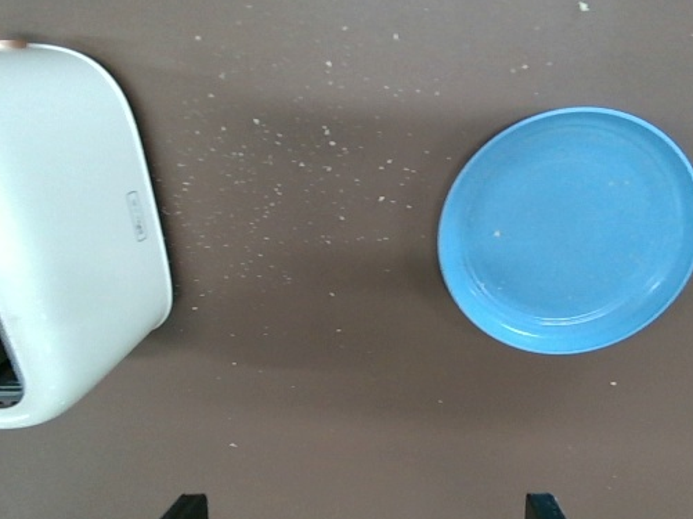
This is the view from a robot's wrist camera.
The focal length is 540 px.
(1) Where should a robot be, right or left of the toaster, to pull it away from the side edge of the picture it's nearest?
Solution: right
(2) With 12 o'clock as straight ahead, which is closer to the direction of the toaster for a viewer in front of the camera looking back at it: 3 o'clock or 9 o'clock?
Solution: 3 o'clock
